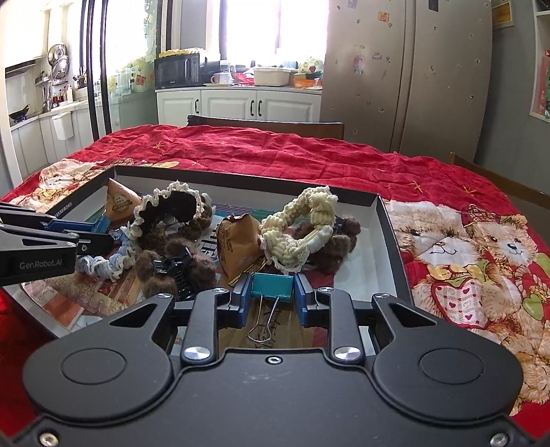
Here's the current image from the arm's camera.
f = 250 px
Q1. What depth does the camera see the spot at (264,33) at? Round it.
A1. 6 ft

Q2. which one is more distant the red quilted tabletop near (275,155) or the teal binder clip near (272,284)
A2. the red quilted tabletop

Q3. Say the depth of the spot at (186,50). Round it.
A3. 5 ft

